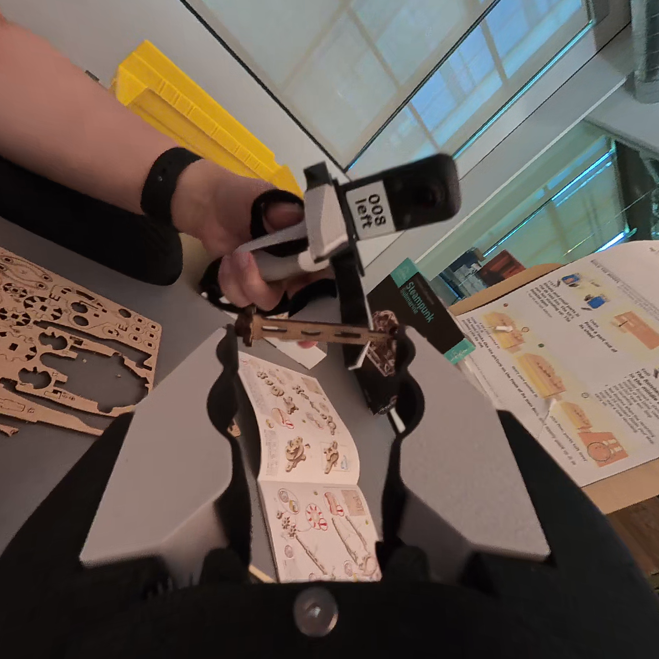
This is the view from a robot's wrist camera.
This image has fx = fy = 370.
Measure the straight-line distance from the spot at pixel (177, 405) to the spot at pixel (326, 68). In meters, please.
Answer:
Around 3.192 m.
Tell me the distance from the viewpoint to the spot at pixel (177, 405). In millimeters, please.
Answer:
About 90 mm.
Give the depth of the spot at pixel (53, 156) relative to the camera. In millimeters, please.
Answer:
Maybe 271 mm.
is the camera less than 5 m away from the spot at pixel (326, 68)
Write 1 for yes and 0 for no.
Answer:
1
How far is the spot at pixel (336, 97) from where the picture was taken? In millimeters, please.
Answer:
It's 2858 mm away.
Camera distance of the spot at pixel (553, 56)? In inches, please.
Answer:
124.5 in.
